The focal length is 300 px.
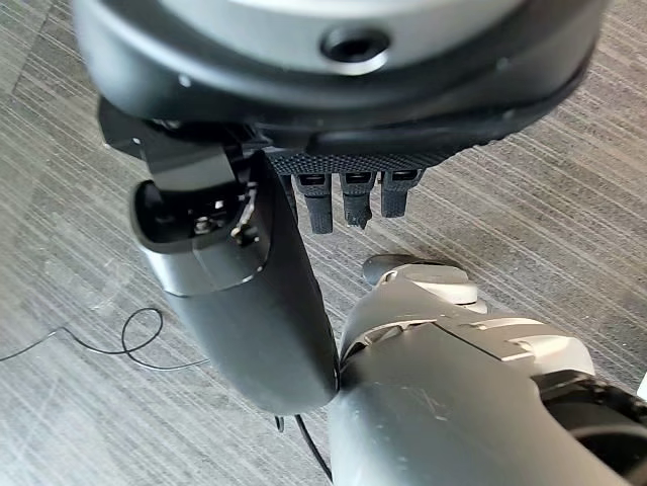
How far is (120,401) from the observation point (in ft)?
2.410

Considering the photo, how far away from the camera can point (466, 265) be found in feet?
1.859

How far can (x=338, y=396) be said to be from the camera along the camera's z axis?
14.3 cm

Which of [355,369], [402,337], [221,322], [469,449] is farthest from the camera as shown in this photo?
[402,337]

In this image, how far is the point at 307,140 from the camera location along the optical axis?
6.1 cm

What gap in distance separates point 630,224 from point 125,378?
1.077 m

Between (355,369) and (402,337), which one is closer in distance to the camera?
(355,369)

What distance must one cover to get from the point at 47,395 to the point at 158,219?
106.1cm

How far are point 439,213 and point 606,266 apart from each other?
29.8 cm

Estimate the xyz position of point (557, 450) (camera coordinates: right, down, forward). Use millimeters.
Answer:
(88, 73, 113)

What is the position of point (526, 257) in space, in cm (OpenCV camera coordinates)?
(36.6, 0.9, 54.9)

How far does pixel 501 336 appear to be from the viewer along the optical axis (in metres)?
0.186

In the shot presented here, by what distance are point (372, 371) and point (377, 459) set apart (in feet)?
0.172

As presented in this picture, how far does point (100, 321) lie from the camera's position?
0.733 metres

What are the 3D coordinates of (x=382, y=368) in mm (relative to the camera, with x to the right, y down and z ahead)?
(35, 67, 179)

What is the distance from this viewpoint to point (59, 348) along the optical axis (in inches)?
30.19

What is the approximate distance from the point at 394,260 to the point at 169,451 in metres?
0.683

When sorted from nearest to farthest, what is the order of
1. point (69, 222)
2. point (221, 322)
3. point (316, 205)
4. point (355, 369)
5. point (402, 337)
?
point (221, 322), point (316, 205), point (355, 369), point (402, 337), point (69, 222)

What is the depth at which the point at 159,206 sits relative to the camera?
6.5cm

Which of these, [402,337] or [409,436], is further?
[402,337]

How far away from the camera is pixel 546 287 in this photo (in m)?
0.549

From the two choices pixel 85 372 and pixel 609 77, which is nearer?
pixel 609 77

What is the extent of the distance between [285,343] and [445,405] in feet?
0.324
